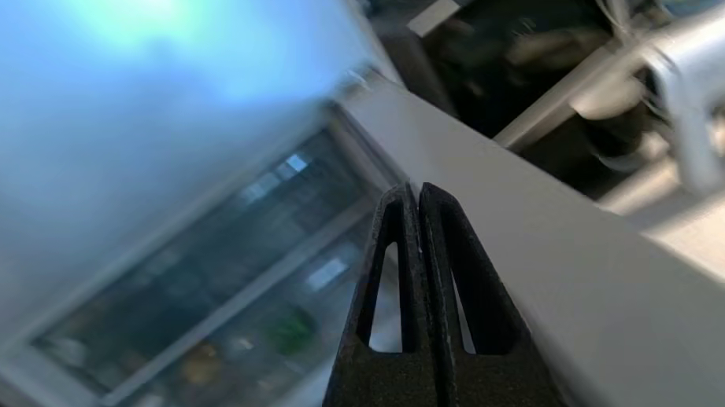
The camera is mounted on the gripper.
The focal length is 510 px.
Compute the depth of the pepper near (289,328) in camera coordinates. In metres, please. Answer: The pepper near (289,328) sits about 0.76 m away.
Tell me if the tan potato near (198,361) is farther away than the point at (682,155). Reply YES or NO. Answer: YES
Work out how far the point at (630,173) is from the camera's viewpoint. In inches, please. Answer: It's 29 in away.
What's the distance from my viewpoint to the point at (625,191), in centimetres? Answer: Looks like 72 cm.
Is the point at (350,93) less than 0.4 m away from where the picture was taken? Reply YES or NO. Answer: NO
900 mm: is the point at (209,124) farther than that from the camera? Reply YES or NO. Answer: NO
